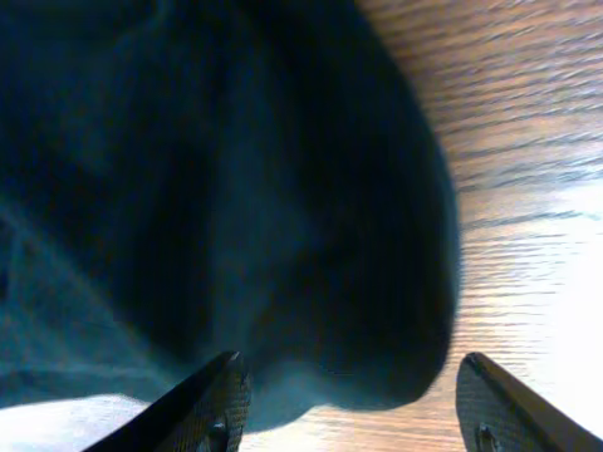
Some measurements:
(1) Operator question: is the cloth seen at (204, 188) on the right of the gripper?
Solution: No.
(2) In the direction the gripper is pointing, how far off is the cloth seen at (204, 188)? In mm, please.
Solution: 34 millimeters.
